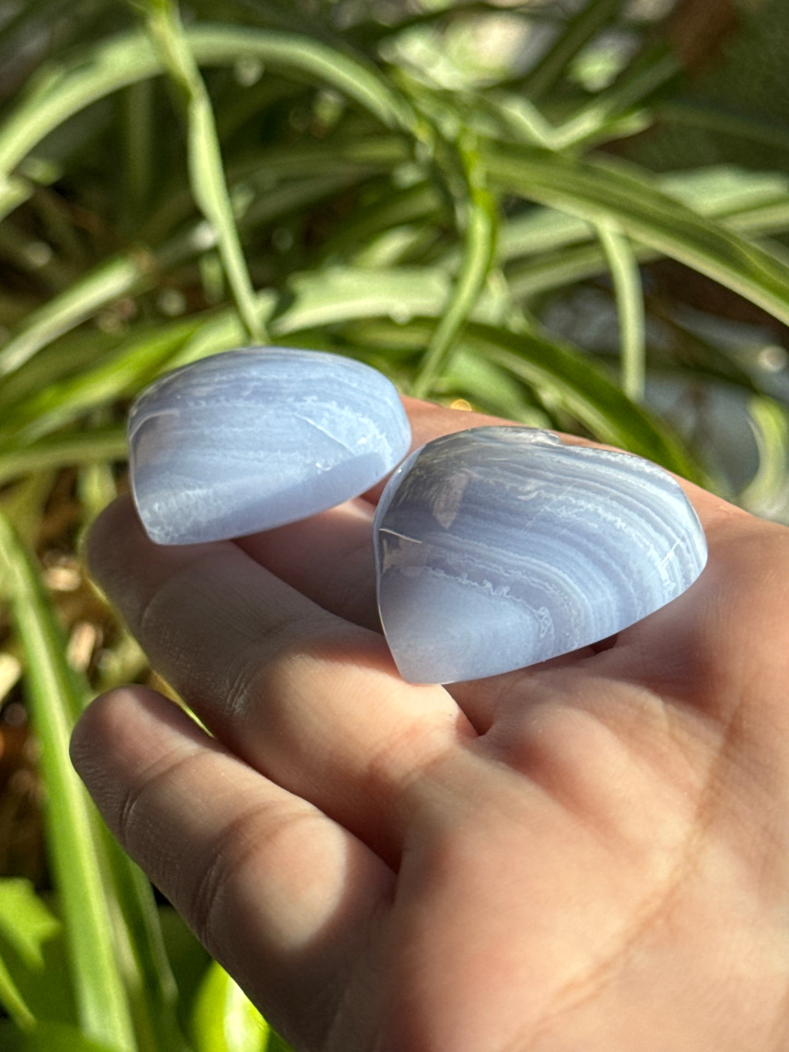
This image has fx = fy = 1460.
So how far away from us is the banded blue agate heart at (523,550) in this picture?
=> Approx. 0.16 m
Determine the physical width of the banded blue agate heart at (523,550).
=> Approx. 0.04 m
